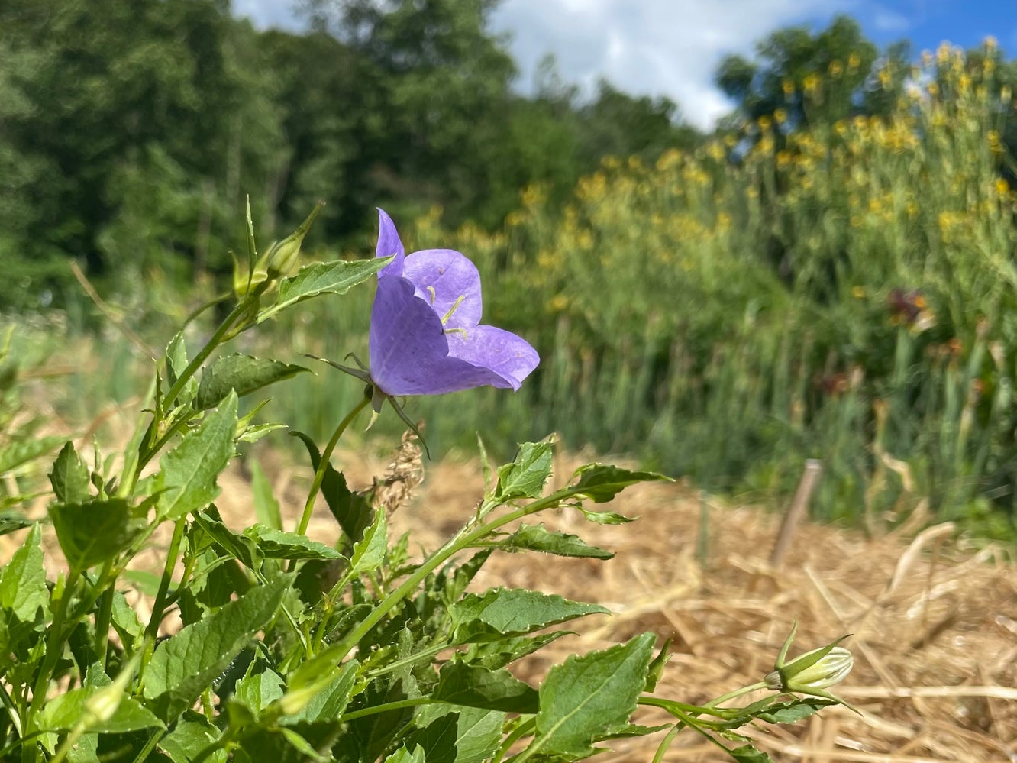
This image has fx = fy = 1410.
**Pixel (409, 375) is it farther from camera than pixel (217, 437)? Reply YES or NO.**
YES

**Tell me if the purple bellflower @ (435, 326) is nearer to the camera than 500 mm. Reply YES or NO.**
YES

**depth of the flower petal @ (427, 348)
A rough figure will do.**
~279 mm

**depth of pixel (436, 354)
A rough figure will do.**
~280 mm

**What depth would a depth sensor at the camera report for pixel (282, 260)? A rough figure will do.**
~246 mm

